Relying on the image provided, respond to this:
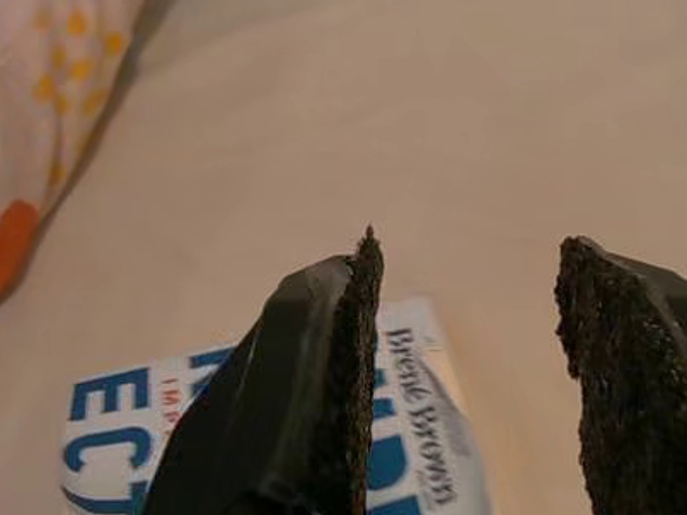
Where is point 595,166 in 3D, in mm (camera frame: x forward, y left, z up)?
(435, -164, 59)

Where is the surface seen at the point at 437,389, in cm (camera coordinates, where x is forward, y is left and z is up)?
(34.1, -4.6, -6.5)

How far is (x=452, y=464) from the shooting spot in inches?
12.38

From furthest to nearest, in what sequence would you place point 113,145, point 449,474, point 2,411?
point 113,145, point 2,411, point 449,474

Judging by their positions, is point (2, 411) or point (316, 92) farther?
point (316, 92)

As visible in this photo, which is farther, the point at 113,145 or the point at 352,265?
the point at 113,145

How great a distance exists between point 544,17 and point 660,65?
9.7 cm

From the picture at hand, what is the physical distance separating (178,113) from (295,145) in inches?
3.62

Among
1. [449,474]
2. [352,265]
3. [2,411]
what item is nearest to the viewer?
[352,265]

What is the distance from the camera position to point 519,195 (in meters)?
0.43

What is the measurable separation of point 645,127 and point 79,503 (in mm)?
398

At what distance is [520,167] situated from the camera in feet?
1.44

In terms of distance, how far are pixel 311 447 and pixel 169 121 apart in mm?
455

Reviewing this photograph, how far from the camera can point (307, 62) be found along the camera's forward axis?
51.0 centimetres

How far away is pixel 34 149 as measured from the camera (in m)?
0.41

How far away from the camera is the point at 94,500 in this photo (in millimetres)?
332

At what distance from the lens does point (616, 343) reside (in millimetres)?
83

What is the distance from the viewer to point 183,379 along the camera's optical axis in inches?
14.54

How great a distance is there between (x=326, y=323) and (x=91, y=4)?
0.42 metres

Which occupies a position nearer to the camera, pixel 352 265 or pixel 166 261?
pixel 352 265

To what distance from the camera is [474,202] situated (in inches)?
16.82

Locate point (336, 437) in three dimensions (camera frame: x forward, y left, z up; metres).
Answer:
(0.070, 0.001, -0.018)

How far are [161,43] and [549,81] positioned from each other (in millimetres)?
295
